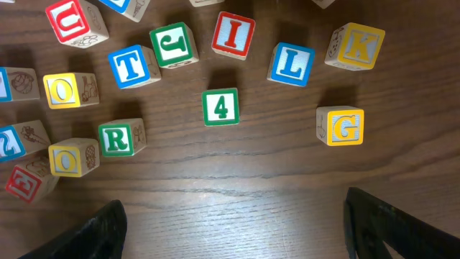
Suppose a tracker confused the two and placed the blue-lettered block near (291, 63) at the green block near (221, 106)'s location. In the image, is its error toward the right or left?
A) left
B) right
A) left

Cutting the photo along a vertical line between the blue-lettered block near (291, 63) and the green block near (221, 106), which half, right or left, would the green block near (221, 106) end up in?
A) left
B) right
A) left

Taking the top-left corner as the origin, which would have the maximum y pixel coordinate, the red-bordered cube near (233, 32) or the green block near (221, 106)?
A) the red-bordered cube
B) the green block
B) the green block

